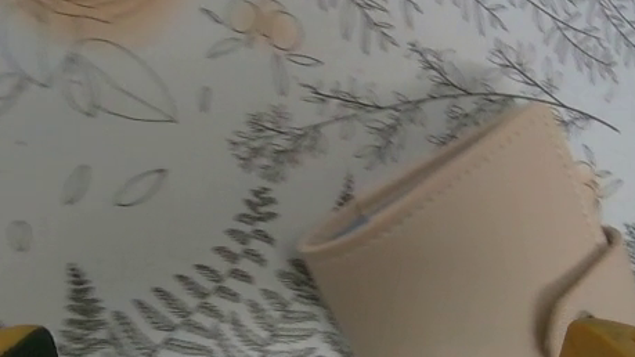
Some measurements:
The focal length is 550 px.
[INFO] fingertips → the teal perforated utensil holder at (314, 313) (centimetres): teal perforated utensil holder not found
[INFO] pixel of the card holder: (468, 285)
